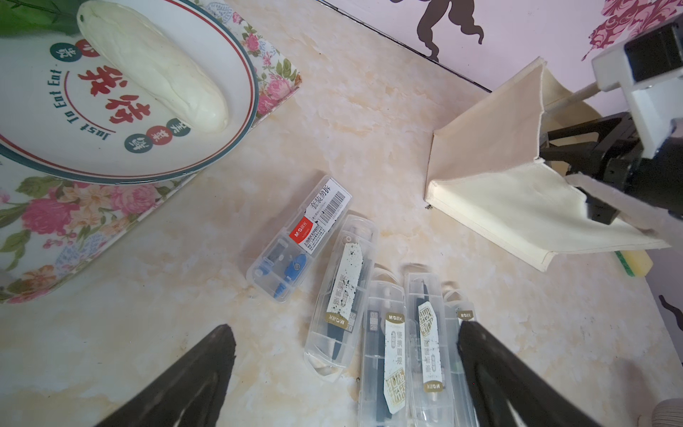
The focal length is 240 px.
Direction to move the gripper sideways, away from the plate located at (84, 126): right.
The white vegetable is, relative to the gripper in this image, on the left.
